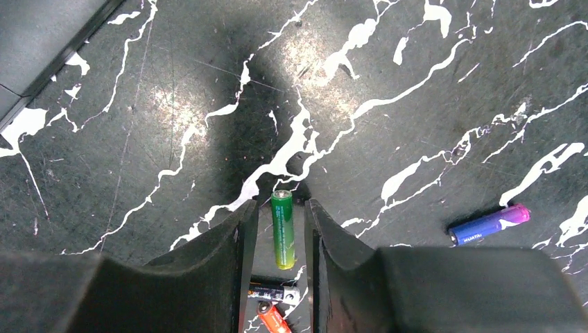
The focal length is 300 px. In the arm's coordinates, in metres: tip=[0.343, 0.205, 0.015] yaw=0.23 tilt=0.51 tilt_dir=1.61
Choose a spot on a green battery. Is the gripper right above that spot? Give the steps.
Green battery: pixel (282, 194)
Spot straight below the gripper: (278, 205)
Offset right in the picture ≈ 0.002 m
Offset up in the picture ≈ 0.006 m
Picture right, in the arm's axes = (cos(yaw), sin(yaw)) = (cos(0.23), sin(0.23)) = (0.974, 0.228)
Picture up, in the arm's axes = (-sin(yaw), cos(yaw)) = (-0.228, 0.974)
Move = offset right * picture right + offset up * picture up = 0.002 * (0.974, 0.228) + 0.006 * (-0.228, 0.974) = (0.001, 0.006) m
New position = tip + move = (0.343, 0.205) + (0.001, 0.006) = (0.344, 0.211) m
Distance to move = sqrt(0.001^2 + 0.006^2) = 0.006 m
Lined up (within 0.02 m)? 0.006 < 0.02, so yes
